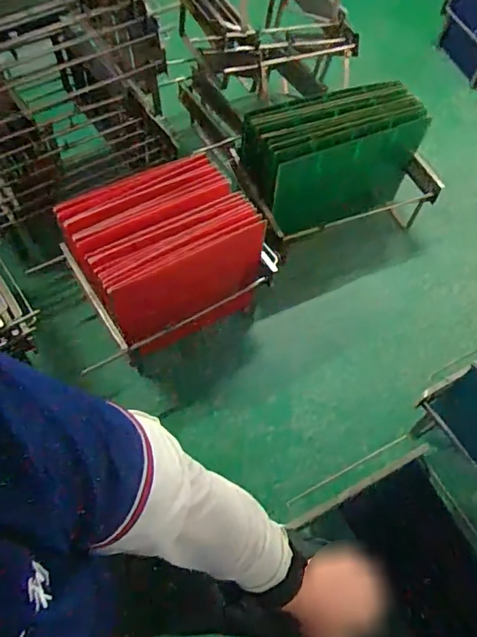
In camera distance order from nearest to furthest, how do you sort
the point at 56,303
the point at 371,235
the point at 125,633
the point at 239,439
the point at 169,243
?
the point at 125,633 < the point at 169,243 < the point at 239,439 < the point at 56,303 < the point at 371,235

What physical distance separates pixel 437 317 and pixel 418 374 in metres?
0.360

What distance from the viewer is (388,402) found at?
5.290 ft

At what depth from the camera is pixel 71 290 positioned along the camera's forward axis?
5.475 feet

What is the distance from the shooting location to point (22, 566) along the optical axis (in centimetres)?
55.4

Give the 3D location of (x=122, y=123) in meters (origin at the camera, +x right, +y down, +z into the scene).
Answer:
(-0.373, -0.627, 1.592)

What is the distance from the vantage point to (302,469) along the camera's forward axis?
1483 millimetres

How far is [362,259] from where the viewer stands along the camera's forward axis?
1809mm

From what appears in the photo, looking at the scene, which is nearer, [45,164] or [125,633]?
[125,633]

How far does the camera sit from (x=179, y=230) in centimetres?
133.4

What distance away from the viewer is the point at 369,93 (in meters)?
1.730

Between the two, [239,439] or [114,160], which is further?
[114,160]

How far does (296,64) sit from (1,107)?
52.00 inches

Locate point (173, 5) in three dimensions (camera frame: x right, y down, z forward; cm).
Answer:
(-18.5, -88.9, 140.7)

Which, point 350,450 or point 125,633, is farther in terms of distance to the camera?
point 350,450

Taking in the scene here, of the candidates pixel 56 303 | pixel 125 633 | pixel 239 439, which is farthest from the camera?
pixel 56 303

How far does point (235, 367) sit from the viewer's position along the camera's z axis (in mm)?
1604

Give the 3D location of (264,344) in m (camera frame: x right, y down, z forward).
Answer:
(0.090, 0.088, 1.704)

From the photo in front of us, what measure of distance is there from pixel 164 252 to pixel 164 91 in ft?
3.721

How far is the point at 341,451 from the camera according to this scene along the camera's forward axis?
1543 mm

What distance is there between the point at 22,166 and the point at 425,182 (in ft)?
4.817

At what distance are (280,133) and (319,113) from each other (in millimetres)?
158

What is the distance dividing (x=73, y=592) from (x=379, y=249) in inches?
62.86
